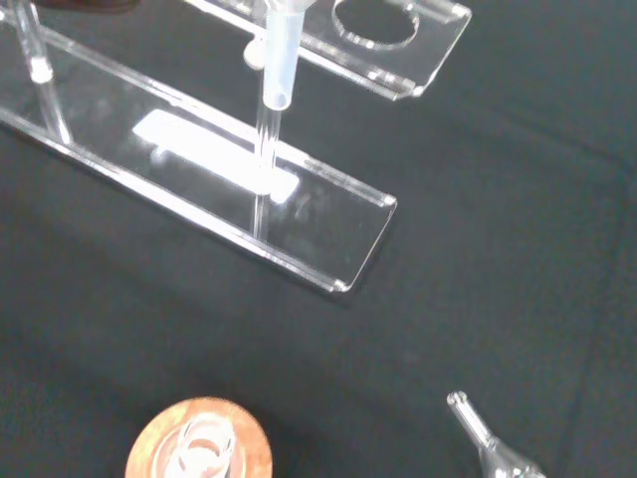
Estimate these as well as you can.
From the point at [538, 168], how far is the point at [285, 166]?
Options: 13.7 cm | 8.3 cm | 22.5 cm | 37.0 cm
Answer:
22.5 cm
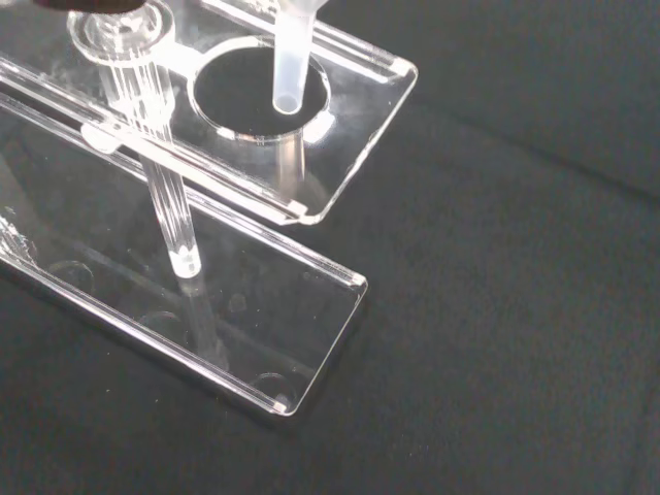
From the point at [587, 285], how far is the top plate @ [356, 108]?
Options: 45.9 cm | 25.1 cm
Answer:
25.1 cm
